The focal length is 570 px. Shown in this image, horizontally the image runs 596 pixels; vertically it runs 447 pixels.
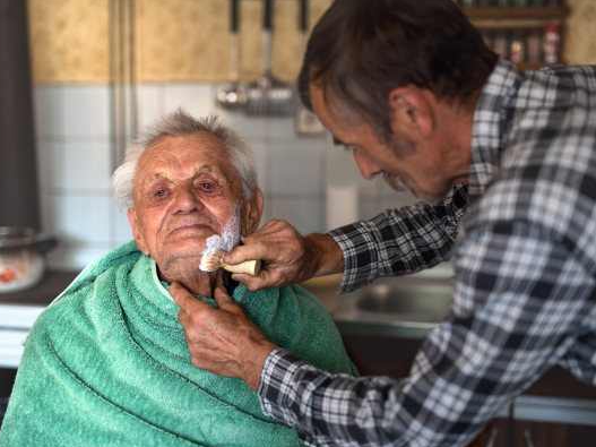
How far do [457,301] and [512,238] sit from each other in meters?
0.13

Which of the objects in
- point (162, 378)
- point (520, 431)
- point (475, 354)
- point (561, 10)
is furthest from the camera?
point (561, 10)

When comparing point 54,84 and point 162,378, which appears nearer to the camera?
point 162,378

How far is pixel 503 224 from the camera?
749mm

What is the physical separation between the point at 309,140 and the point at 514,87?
1.78 m

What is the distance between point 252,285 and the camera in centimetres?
120

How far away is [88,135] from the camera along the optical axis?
271 cm

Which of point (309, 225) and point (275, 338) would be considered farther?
point (309, 225)

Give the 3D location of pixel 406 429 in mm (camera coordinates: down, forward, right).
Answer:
(298, 828, 157)

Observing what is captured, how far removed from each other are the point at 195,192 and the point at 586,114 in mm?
784

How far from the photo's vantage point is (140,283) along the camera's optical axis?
1.28 meters

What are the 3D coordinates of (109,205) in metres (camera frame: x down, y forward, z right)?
(-0.09, 2.76, -0.92)

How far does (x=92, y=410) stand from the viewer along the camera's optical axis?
1160 mm

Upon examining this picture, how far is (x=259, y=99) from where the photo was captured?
2509 millimetres

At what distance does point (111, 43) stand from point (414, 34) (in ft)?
7.03

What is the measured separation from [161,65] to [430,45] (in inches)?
80.7

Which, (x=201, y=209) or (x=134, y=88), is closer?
(x=201, y=209)

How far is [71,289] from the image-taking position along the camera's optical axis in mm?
1367

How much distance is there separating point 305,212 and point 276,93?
56cm

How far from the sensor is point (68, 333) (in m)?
1.24

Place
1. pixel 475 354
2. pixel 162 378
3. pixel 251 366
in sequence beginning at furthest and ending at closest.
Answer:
pixel 162 378, pixel 251 366, pixel 475 354

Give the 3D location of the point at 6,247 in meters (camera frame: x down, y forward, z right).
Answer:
(0.09, 2.12, -1.10)

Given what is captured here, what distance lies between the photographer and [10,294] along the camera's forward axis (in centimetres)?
219
